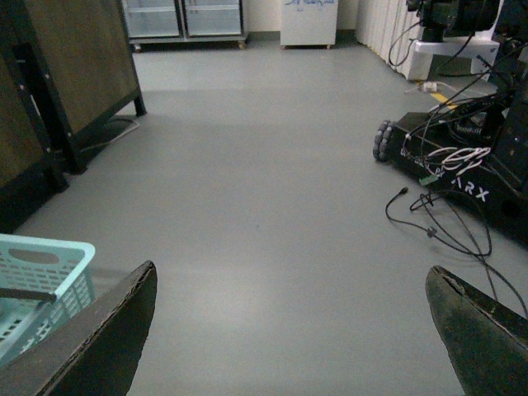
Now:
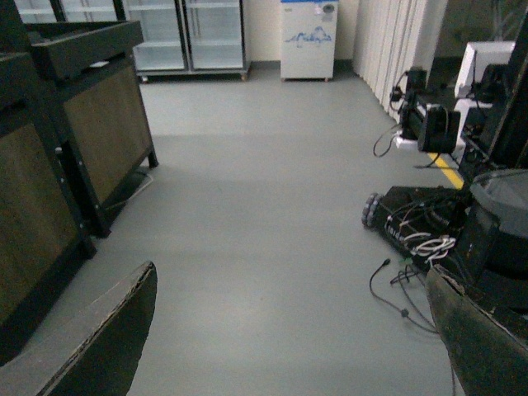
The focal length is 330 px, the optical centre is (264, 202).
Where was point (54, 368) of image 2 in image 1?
on the gripper
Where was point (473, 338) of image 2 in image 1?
on the gripper
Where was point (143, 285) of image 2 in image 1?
on the gripper
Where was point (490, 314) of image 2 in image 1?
on the gripper
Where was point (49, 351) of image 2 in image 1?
on the gripper
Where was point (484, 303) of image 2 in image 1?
on the gripper
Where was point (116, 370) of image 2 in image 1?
on the gripper
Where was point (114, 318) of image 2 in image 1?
on the gripper
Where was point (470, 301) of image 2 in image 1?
on the gripper
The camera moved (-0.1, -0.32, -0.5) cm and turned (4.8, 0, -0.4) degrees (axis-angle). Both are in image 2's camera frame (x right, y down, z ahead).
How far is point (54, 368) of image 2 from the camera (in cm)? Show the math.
In image 1: it moves with the camera, so can't triangulate
Depth by eye ≈ 6.0 cm
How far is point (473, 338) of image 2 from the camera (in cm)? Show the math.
In image 1: it moves with the camera, so can't triangulate
Depth by eye ≈ 8.0 cm
